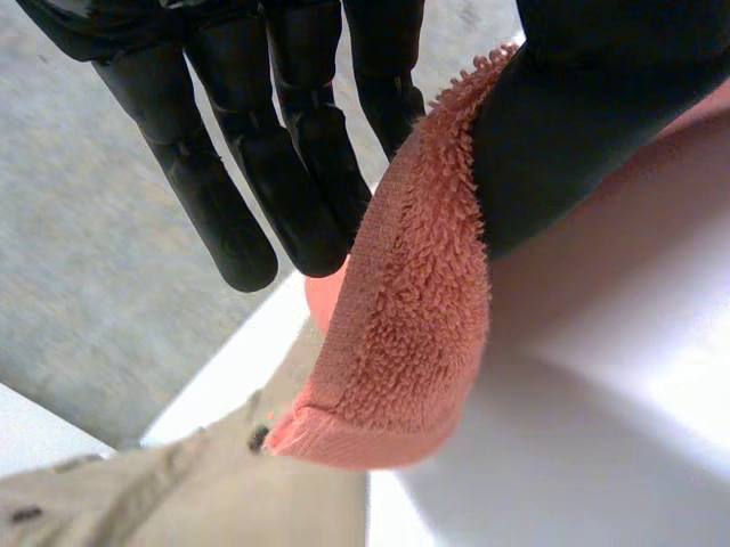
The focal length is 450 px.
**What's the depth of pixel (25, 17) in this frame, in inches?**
Roughly 19.0 inches.

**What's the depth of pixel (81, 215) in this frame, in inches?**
Roughly 21.1 inches.

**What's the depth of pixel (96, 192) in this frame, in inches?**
Roughly 21.1 inches.

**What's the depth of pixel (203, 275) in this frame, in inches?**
Roughly 23.4 inches.

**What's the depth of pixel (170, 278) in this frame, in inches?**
Roughly 22.9 inches.

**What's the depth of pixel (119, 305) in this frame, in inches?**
Roughly 22.4 inches.

